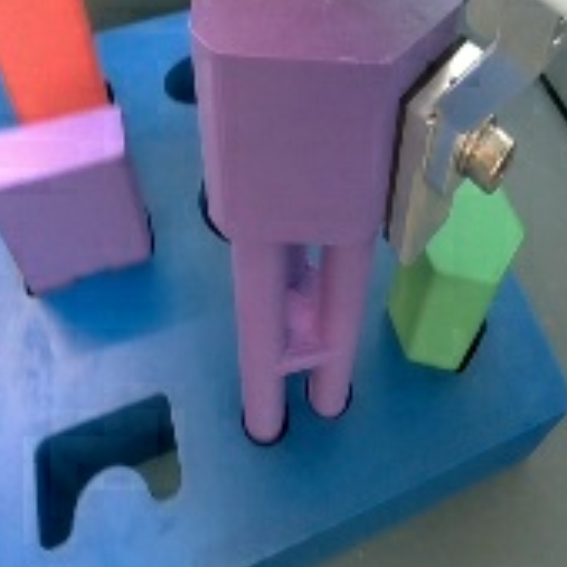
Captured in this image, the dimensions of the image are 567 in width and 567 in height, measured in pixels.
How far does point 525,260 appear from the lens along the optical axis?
301 mm

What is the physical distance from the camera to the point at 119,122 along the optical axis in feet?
0.656

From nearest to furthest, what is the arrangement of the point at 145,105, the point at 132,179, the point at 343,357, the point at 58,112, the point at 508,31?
1. the point at 508,31
2. the point at 343,357
3. the point at 132,179
4. the point at 58,112
5. the point at 145,105

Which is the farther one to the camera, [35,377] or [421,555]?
[421,555]

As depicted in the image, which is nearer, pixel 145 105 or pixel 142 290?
pixel 142 290

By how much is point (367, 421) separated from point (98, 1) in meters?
0.249

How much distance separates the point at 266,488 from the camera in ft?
0.647

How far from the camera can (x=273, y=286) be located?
0.149m

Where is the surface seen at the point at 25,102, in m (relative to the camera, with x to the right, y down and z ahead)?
(-0.119, -0.063, 0.244)

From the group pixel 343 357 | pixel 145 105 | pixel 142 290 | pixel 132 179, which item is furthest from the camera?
pixel 145 105

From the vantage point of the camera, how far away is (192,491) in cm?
19.6

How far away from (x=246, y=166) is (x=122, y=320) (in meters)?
0.127

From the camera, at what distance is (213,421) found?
0.207 meters

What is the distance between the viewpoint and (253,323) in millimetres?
159

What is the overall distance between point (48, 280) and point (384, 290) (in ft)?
0.473

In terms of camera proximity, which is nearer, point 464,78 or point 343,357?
point 464,78

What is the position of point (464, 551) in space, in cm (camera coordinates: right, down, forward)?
(8.2, 9.1, 23.7)

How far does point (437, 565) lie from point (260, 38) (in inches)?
7.92

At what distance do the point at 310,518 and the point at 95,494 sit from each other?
0.078 metres

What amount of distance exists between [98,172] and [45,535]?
101 mm

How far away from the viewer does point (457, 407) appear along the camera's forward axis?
0.210 m

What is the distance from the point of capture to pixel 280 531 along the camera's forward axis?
0.628ft

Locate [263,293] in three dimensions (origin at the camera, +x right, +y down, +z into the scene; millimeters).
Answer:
(-5, 2, 149)
